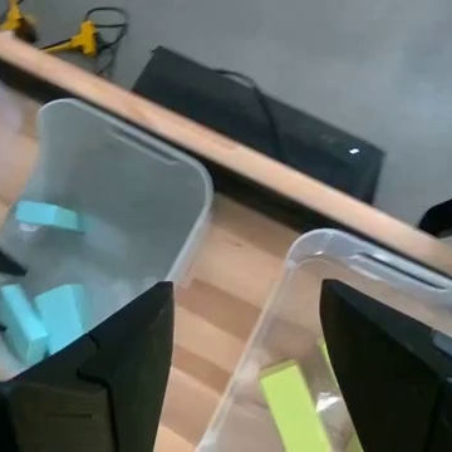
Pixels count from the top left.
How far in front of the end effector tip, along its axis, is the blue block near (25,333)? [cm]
roughly 15.8 cm
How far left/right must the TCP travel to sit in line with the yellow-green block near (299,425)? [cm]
right: 4.8 cm
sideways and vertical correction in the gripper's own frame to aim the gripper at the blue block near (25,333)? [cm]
left: 15.1 cm; down: 12.4 cm
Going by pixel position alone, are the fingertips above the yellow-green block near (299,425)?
yes
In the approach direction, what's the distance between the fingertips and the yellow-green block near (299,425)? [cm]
roughly 11.7 cm
